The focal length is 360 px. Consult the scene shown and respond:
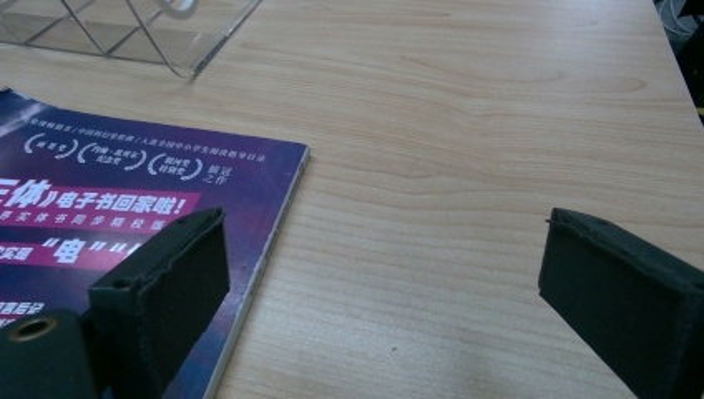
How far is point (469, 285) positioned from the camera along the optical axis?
0.145 meters

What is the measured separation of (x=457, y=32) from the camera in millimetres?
249

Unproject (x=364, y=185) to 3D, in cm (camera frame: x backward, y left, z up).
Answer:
(-17.8, -0.7, 0.7)

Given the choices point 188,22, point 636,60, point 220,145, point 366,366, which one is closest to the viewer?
point 366,366

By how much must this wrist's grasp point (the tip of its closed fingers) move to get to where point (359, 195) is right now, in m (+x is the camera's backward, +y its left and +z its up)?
(-0.062, 0.005, 0.008)

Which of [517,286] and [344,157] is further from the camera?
[344,157]

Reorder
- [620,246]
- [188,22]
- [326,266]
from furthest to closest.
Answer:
1. [188,22]
2. [326,266]
3. [620,246]

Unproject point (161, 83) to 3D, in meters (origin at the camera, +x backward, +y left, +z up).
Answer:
(-0.240, 0.127, 0.077)

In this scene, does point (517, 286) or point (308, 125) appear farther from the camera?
point (308, 125)

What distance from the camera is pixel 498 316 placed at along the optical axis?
0.450ft

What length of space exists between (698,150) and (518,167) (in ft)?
0.289

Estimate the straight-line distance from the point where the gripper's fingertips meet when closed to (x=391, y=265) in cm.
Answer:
4.6

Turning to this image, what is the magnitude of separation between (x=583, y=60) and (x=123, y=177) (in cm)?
27.2

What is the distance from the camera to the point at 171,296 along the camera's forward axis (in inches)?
2.62

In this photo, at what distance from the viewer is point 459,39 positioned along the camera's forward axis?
24.5cm

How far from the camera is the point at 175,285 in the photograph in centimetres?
6.8

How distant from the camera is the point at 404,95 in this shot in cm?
21.4

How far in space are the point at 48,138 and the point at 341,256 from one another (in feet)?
0.592

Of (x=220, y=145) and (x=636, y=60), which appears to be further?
(x=636, y=60)

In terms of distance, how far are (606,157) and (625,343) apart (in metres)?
0.140

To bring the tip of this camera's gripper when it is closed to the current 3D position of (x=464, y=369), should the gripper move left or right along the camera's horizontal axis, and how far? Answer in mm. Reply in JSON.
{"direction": "right", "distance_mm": 31}

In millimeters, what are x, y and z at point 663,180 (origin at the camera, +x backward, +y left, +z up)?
(-168, -146, 9)

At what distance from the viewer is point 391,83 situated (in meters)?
0.222

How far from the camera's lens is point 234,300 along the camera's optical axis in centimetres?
14.0

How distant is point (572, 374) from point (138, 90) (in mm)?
279

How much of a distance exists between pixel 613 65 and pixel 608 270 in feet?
0.674

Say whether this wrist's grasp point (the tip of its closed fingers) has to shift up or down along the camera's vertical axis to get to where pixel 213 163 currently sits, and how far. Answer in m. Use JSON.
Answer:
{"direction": "up", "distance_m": 0.024}
